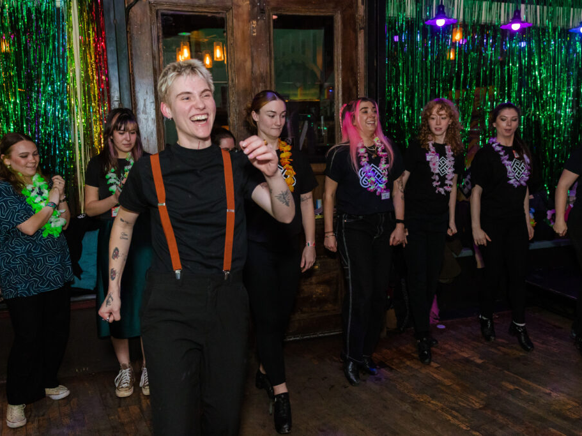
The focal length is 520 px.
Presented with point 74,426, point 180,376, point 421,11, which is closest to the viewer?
point 180,376

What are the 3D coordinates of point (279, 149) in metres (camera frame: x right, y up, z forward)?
(-0.06, 0.36, 2.73)

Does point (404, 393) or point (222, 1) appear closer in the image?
point (404, 393)

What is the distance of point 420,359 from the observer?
11.0 ft

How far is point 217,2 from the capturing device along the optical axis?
12.2ft

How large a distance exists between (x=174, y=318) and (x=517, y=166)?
8.61 ft

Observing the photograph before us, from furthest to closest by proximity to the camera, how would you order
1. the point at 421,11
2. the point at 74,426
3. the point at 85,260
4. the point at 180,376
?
the point at 421,11 → the point at 85,260 → the point at 74,426 → the point at 180,376

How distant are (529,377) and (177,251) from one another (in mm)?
2436

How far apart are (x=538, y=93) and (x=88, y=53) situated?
4.08 m

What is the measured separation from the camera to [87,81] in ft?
12.0

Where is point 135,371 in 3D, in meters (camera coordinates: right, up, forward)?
(-0.99, -0.98, 3.34)

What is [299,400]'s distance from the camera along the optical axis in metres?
2.89

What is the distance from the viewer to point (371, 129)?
3.00 metres

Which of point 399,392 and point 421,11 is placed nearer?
point 399,392

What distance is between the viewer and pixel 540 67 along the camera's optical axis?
16.5ft

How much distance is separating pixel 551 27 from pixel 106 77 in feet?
13.7

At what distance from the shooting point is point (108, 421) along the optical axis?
108 inches

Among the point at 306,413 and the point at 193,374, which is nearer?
the point at 193,374

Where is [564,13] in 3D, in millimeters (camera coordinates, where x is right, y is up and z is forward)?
(2624, 1962, 4962)

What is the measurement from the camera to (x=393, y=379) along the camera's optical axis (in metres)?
3.11

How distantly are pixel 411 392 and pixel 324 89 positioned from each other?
2.36m

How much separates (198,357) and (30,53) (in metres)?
2.92

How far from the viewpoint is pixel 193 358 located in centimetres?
165
